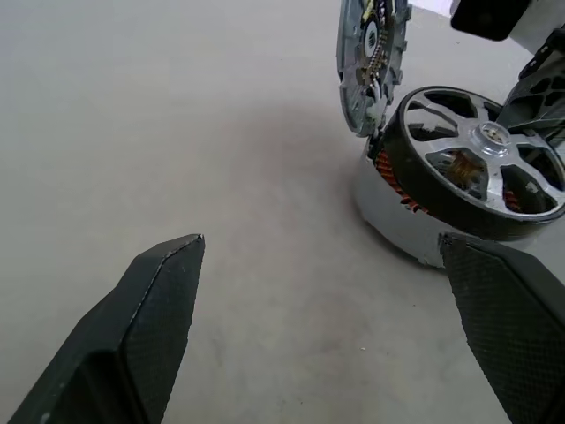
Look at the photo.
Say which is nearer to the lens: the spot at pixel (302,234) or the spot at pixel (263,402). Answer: spot at pixel (263,402)
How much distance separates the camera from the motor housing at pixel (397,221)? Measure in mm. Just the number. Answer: 147
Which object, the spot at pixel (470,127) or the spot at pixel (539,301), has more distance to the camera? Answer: spot at pixel (470,127)
